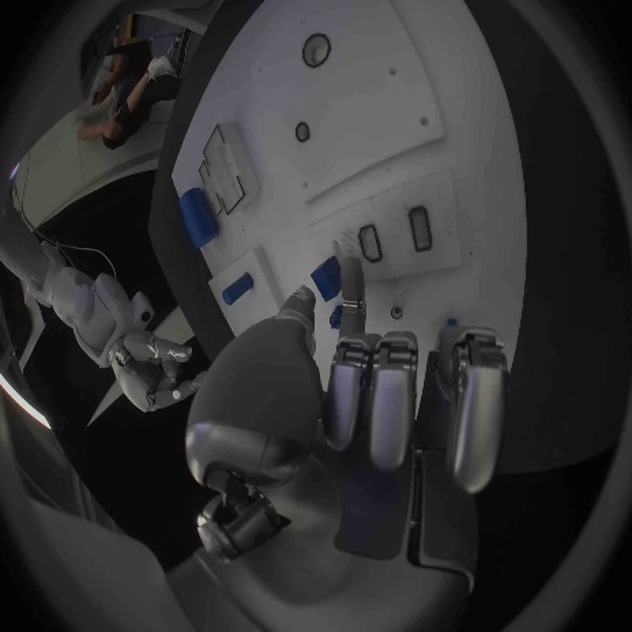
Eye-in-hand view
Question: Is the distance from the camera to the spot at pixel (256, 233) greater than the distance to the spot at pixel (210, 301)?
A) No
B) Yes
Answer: A

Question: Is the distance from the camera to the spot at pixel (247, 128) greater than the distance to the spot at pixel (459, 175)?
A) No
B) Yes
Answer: B

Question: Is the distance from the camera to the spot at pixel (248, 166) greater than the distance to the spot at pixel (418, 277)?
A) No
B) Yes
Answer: B

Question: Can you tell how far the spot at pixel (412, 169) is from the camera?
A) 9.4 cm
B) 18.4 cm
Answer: A

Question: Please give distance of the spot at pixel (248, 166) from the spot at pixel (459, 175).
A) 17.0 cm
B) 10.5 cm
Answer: A

